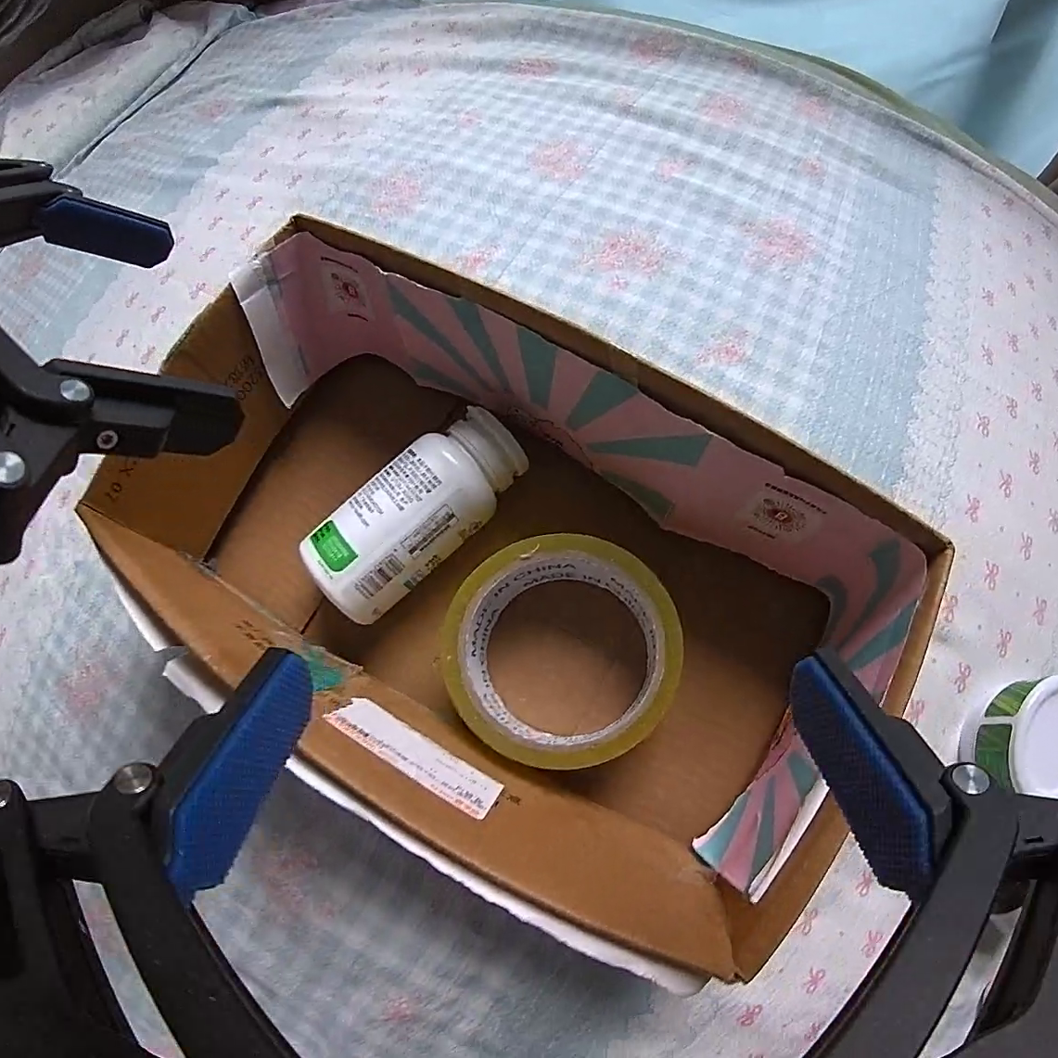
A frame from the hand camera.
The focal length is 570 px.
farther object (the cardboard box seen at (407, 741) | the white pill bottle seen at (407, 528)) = white pill bottle
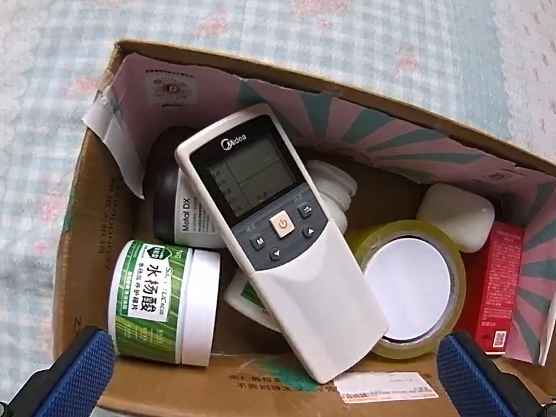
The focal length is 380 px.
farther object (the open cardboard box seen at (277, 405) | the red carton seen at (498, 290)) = red carton
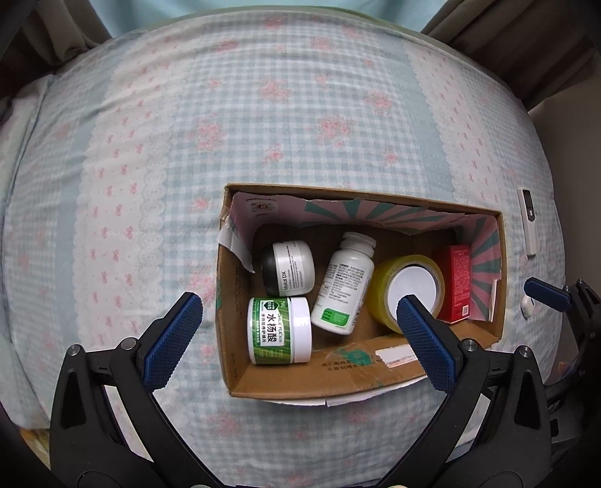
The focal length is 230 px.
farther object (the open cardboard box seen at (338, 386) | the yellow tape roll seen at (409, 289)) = yellow tape roll
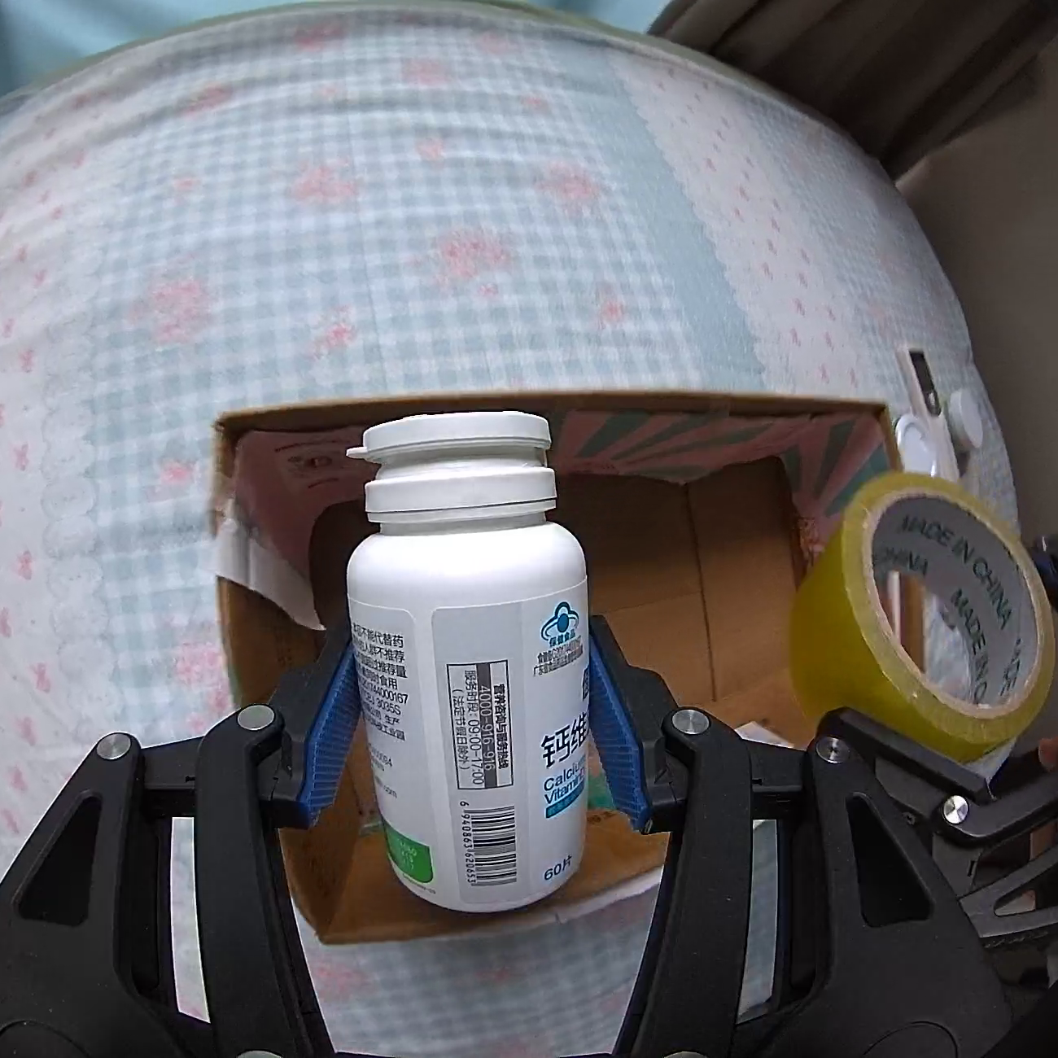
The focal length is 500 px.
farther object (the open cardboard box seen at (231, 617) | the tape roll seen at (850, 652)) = open cardboard box
